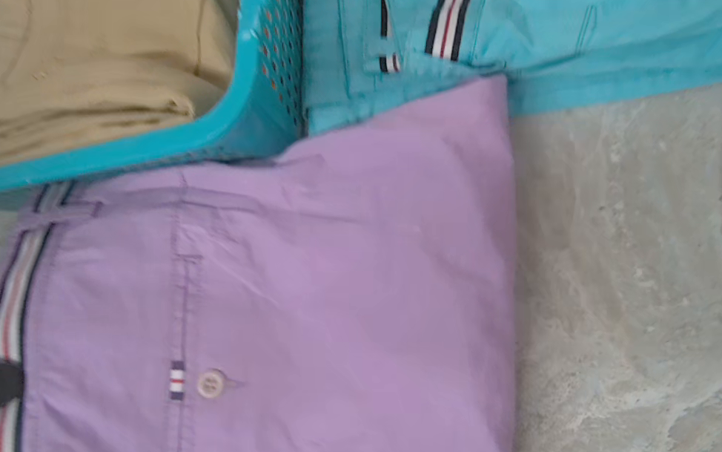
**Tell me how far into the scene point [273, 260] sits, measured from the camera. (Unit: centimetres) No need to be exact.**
about 28 cm

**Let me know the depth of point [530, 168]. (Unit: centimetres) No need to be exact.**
about 27 cm

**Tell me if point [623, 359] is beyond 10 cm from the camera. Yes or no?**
yes

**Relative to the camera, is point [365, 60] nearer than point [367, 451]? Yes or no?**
no

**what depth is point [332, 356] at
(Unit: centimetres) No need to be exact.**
about 26 cm

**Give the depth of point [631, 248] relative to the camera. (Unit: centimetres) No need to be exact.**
about 24 cm

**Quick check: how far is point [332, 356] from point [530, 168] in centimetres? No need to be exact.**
about 14 cm

